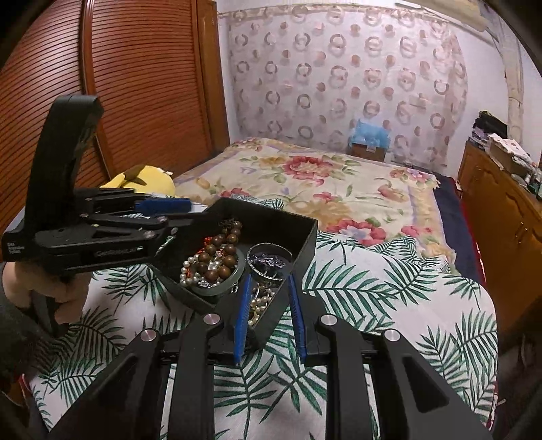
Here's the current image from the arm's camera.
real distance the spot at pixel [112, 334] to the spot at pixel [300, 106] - 2.08 metres.
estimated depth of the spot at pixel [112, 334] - 0.17 metres.
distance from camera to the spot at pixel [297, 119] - 1.82 metres.
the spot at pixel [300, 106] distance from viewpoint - 1.73 metres.
